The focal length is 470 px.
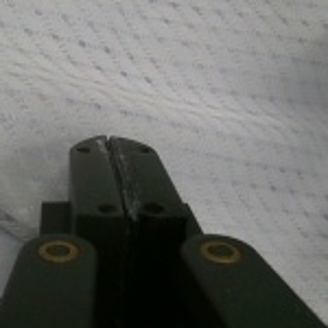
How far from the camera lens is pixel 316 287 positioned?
0.142 meters

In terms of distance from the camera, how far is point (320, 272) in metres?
0.144

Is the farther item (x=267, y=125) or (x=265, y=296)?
(x=267, y=125)

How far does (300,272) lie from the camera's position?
14.1 centimetres

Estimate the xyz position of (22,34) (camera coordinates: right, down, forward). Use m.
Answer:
(-0.035, -0.032, 0.113)

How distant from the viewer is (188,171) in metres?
0.128

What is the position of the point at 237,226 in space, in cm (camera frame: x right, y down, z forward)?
(1.8, 1.7, 13.2)

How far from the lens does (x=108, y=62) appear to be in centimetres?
12.5

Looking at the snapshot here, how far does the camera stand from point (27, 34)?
0.113 metres

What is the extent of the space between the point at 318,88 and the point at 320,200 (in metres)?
0.037

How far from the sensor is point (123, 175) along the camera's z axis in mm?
88

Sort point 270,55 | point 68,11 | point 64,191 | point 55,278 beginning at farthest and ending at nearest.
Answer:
point 270,55
point 68,11
point 64,191
point 55,278

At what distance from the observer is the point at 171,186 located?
85mm

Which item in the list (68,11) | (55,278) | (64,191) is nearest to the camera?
(55,278)

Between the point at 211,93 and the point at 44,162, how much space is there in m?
0.060

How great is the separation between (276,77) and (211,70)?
23 millimetres

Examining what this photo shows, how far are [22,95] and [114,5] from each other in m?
0.040

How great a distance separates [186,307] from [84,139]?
0.050 metres

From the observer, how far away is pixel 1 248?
9.5cm

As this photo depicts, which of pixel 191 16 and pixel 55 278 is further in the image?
pixel 191 16

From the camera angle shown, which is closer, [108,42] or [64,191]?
[64,191]

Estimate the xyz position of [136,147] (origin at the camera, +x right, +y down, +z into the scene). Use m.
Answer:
(-0.006, -0.003, 0.099)
